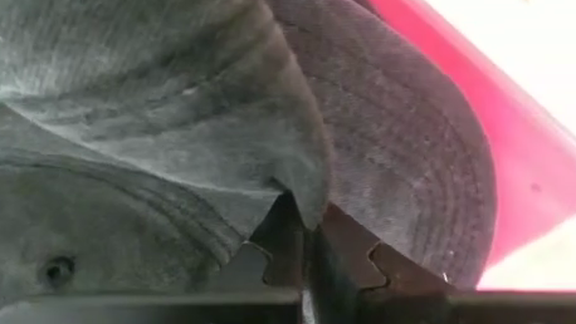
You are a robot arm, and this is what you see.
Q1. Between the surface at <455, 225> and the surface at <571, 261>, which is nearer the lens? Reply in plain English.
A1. The nearer one is the surface at <455, 225>.

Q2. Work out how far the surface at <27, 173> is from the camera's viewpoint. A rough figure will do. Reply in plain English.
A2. Roughly 12 cm from the viewpoint.

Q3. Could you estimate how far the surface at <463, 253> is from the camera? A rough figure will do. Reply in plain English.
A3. It's 13 cm away.

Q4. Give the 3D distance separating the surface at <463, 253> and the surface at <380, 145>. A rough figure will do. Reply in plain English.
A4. Straight line: 4 cm.

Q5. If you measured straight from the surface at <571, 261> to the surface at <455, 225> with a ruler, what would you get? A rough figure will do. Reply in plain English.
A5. 7 cm or so.

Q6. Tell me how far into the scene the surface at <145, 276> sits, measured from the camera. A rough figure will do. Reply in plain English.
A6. Approximately 12 cm.

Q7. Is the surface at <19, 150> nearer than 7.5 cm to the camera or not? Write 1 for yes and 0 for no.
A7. 0

